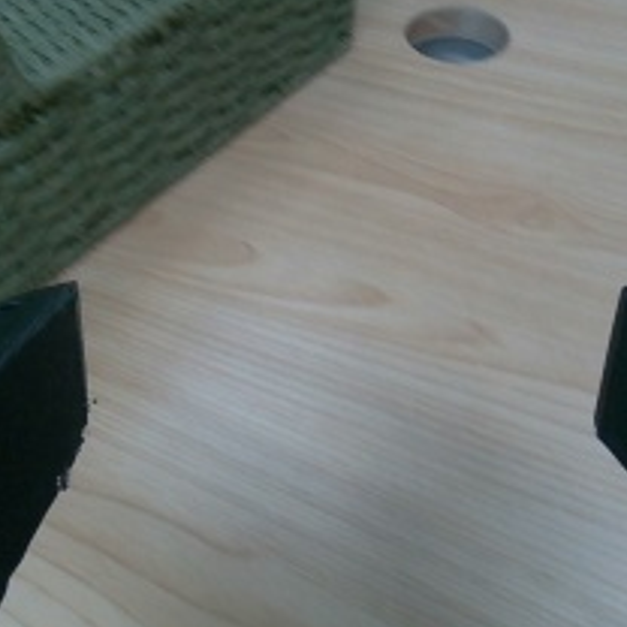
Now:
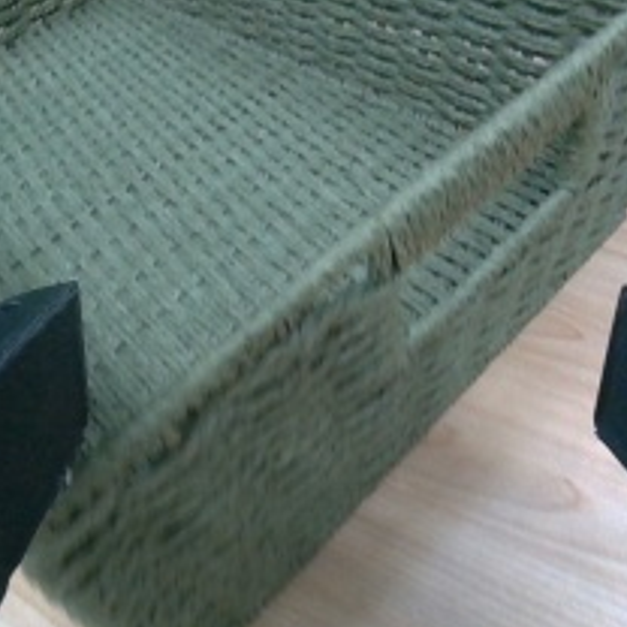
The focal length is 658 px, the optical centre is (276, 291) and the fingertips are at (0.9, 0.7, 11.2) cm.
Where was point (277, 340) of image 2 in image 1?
out of view
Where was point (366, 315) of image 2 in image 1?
out of view
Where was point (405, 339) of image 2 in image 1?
[22, 70]
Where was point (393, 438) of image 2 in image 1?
[73, 199]
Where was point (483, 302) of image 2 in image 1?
[140, 72]
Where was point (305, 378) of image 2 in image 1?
out of view
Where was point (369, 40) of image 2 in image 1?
out of view
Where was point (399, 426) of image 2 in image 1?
[76, 186]
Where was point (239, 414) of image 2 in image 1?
out of view
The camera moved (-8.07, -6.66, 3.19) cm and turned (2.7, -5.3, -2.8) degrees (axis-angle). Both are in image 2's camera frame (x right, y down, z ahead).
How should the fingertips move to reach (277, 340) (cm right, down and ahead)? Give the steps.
Same point in image 1: out of view, so can't triangulate
Estimated depth ~ 11.7 cm
Right of the camera = (x - centre x) * depth / focal length = (277 - 276) * 11.7 / 658 = 0.0 cm
Down from the camera = (y - centre y) * depth / focal length = (340 - 291) * 11.7 / 658 = 0.9 cm
From the fingertips = (right, down, depth) - fingertips = (0.0, 0.9, 11.7) - (0.9, 0.7, 11.2) = (-0.9, 0.2, 0.5) cm
Between the fingers? yes
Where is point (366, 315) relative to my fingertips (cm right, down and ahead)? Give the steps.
Same point in image 1: out of view, so can't triangulate
Estimated depth ~ 13.9 cm
Right of the camera = (x - centre x) * depth / focal length = (366 - 276) * 13.9 / 658 = 1.9 cm
Down from the camera = (y - centre y) * depth / focal length = (315 - 291) * 13.9 / 658 = 0.5 cm
From the fingertips = (right, down, depth) - fingertips = (1.9, 0.5, 13.9) - (0.9, 0.7, 11.2) = (1.0, -0.2, 2.7) cm
Between the fingers? no
